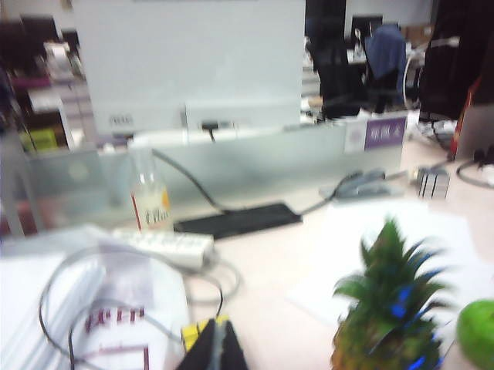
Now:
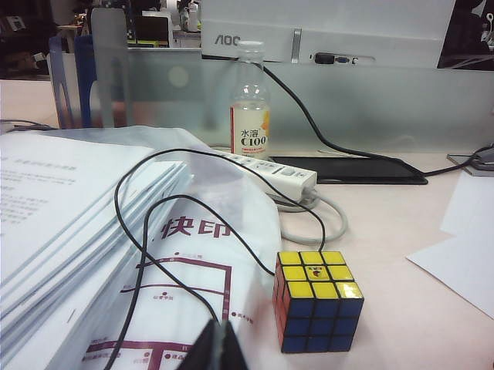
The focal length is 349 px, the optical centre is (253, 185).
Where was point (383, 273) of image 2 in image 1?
[268, 314]
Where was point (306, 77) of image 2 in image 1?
[194, 151]
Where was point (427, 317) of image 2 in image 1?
[297, 343]
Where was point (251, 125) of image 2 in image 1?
[152, 205]
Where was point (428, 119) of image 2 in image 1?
[298, 166]
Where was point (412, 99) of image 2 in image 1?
[283, 153]
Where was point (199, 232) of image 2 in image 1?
[117, 319]
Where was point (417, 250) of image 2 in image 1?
[293, 287]
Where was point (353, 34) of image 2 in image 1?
[228, 103]
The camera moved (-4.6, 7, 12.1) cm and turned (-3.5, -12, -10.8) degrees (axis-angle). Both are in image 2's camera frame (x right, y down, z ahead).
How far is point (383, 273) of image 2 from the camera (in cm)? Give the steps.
Match in image 1: (268, 314)
Lens distortion: small
With the camera's turn undone = (268, 314) rotated by (3.5, 12, 10.8) degrees = (319, 301)
Shift in x = 319 - 383 = -64 px
Pixels from centre = 319 - 253 = 66 px
Depth = (focal length * move right - pixels from centre * move ahead) / shift = (349 * (-4.6) - 66 * 12.1) / (-64) = (-1605.4 - 798.6) / (-64) = -2404 / (-64) = 37.6 cm
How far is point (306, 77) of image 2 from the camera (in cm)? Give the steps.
Match in image 1: (194, 151)
Lens distortion: small
With the camera's turn undone = (194, 151) rotated by (3.5, 12, 10.8) degrees = (276, 126)
Shift in y = 126 - 77 = 49 px
Pixels from centre = 126 - 185 = -59 px
Depth = (focal length * move down - pixels from centre * move ahead) / shift = (349 * 7 - (-59) * 12.1) / 49 = (2443 - (-713.9)) / 49 = 3156.9 / 49 = 64.4 cm
